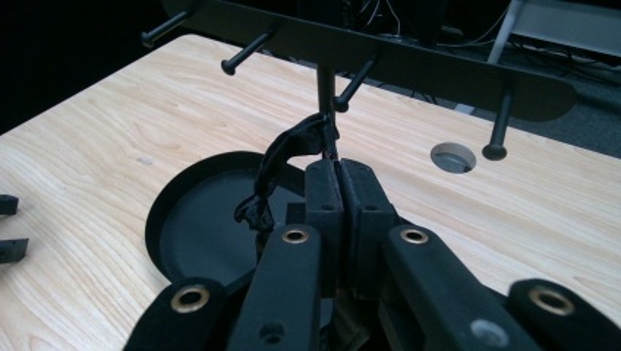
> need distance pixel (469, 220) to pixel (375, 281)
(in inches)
roughly 10.3 inches
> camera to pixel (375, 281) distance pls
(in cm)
roughly 8.2 centimetres
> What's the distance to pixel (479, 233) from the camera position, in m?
roughly 0.296 metres
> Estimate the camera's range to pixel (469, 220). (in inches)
roughly 12.1 inches
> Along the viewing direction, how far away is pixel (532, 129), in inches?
roughly 50.4 inches
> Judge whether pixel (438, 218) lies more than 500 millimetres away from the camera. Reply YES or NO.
NO
